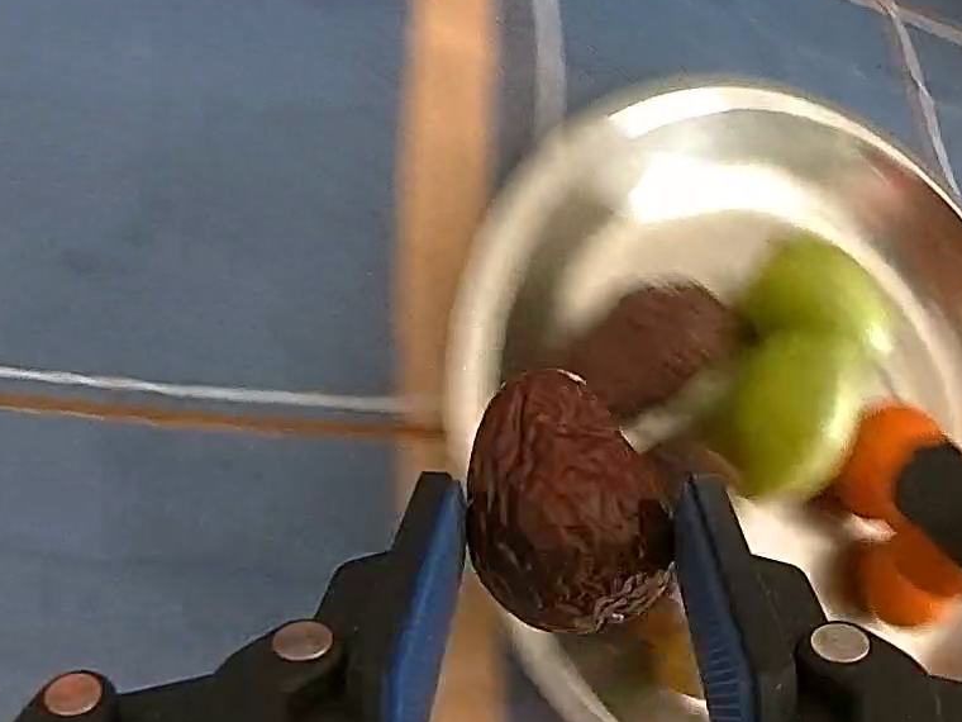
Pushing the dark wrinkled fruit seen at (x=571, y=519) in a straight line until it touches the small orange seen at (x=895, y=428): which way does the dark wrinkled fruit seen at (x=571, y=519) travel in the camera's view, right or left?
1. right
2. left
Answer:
1
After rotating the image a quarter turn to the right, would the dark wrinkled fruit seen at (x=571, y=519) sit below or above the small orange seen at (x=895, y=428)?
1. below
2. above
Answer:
2
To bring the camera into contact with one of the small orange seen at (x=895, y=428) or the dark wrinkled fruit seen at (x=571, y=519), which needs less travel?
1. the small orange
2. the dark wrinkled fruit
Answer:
2
